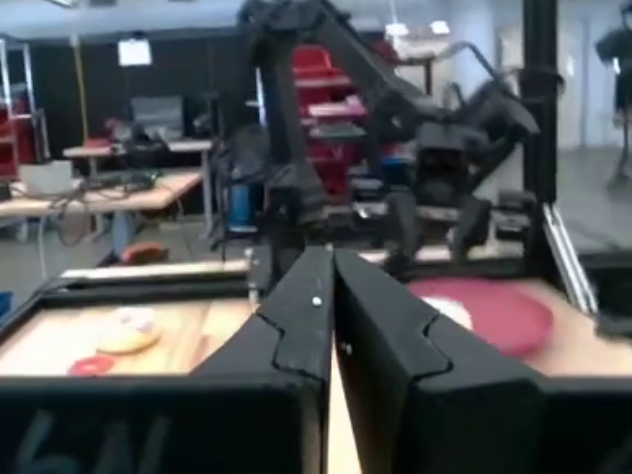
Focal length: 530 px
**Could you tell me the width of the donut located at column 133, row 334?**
6.3cm

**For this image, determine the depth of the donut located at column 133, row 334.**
60.4cm

